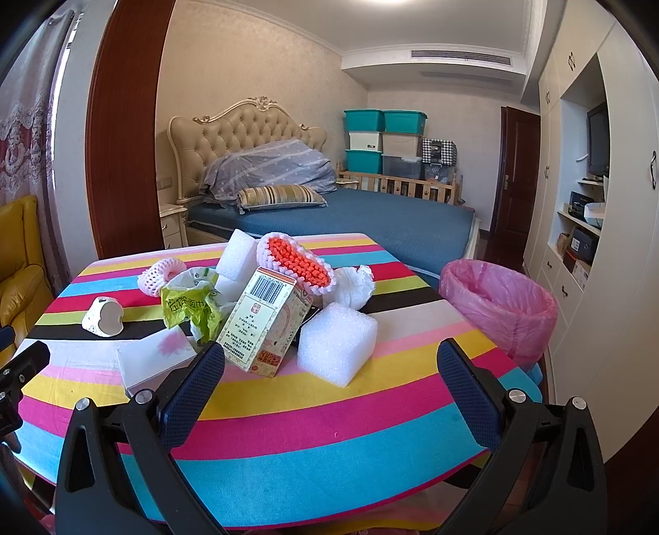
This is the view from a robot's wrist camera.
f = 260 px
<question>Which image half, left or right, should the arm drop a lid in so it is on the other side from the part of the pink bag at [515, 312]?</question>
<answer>Left.</answer>
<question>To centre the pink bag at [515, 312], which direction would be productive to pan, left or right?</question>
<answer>Right.</answer>
